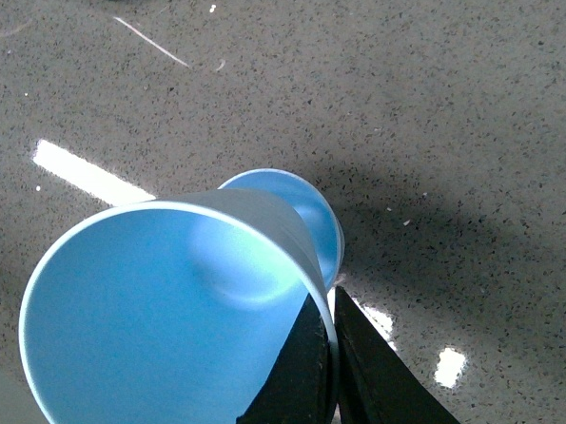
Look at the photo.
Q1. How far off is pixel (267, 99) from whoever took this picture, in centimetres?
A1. ~28.5 centimetres

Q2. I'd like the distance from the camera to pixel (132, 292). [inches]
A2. ~5.2 inches

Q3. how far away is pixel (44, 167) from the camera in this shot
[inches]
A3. ~13.5 inches

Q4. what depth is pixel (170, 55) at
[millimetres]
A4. ~313 millimetres

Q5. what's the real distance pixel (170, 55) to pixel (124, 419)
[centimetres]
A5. ~28.5 centimetres

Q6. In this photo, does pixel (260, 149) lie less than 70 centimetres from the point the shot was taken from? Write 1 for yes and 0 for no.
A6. 1

